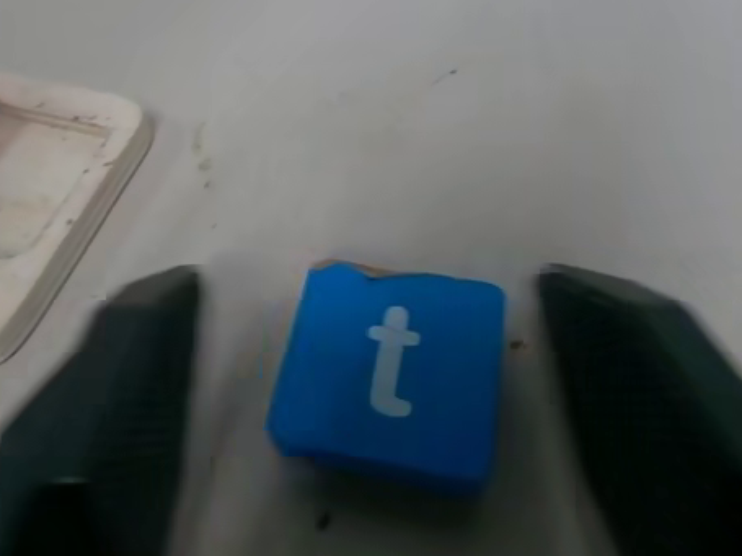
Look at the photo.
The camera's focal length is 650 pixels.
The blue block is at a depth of 90 millimetres.
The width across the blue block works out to 30 millimetres.
